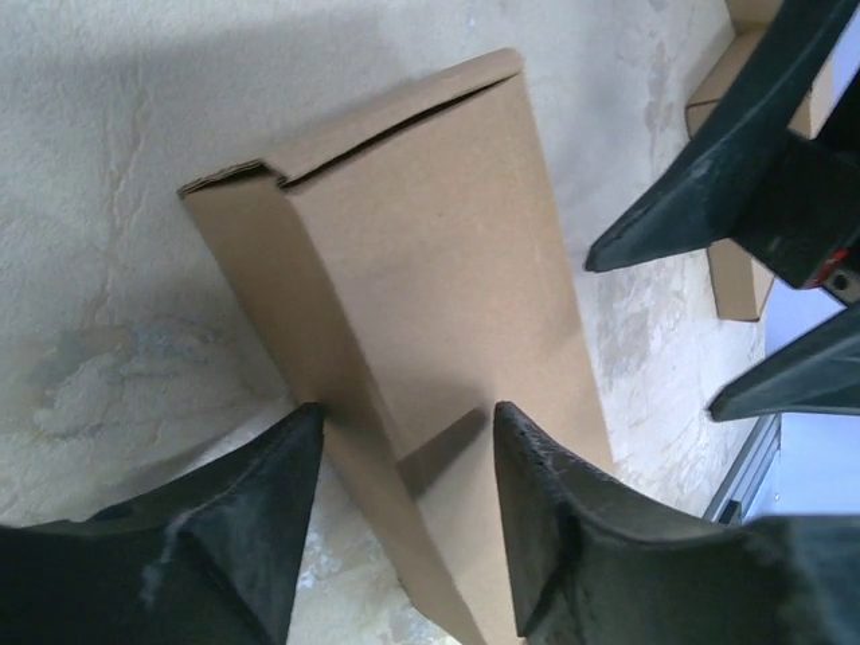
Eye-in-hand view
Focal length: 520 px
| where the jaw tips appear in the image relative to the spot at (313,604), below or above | above |
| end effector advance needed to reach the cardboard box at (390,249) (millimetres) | 11 |
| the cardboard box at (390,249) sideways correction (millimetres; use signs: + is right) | -2 |
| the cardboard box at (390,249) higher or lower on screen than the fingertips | higher |
